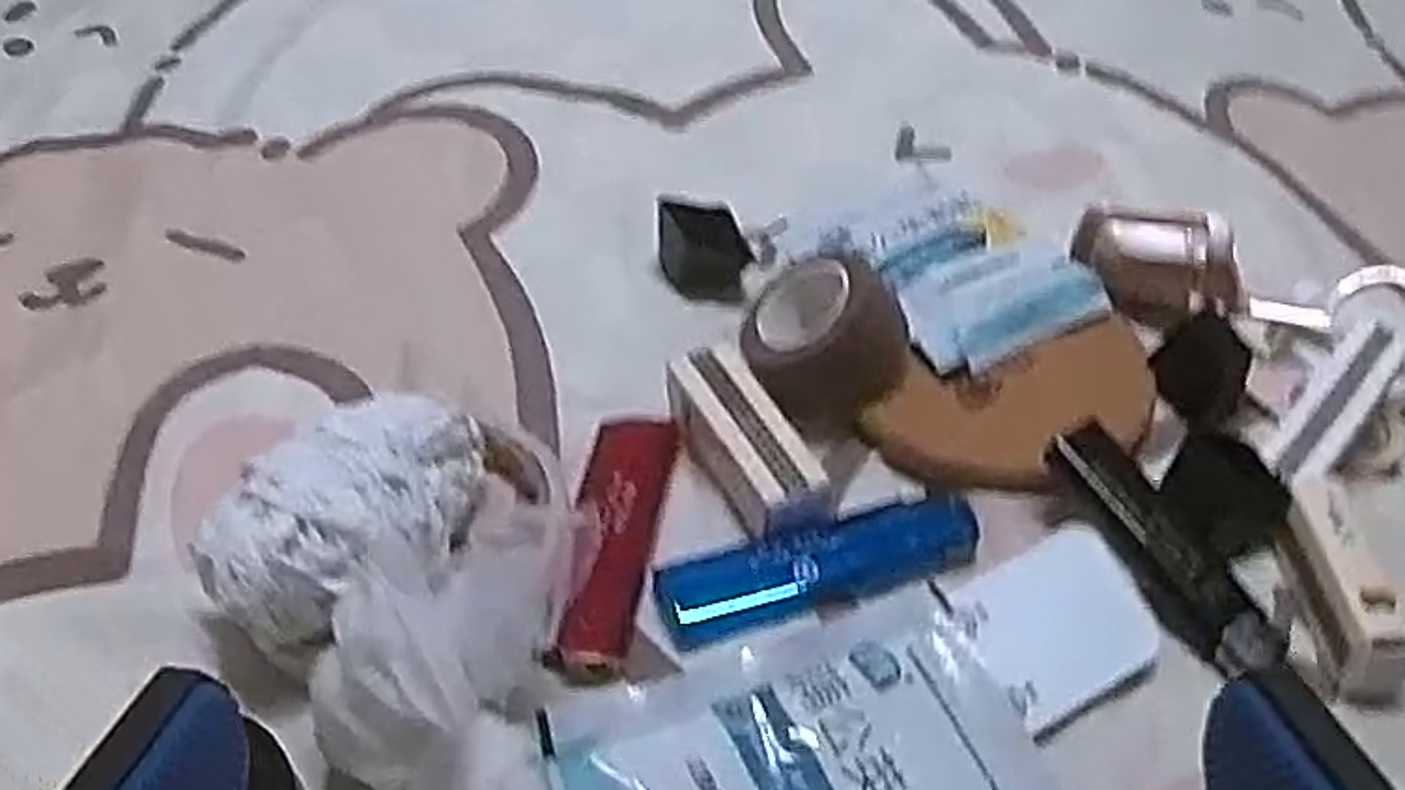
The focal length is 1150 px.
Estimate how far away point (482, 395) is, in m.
0.331
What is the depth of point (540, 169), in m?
0.420
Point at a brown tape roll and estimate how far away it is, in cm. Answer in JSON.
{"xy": [824, 338], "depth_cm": 30.2}
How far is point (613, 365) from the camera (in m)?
0.344
